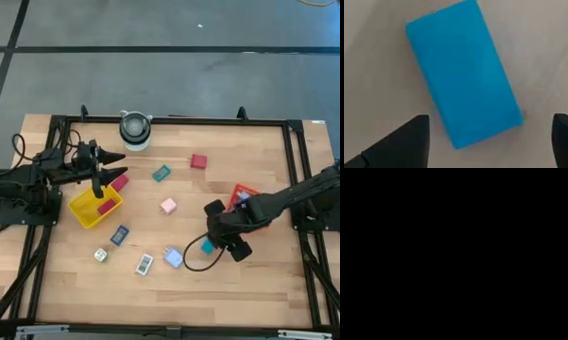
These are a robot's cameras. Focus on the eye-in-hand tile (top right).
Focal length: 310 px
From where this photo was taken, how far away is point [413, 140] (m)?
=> 0.084m
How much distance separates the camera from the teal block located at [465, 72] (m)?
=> 0.140m
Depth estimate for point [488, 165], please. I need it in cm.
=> 15.9cm
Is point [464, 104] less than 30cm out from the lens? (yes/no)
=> yes
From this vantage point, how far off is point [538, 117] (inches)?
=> 6.3in
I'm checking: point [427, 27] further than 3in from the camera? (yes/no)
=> yes
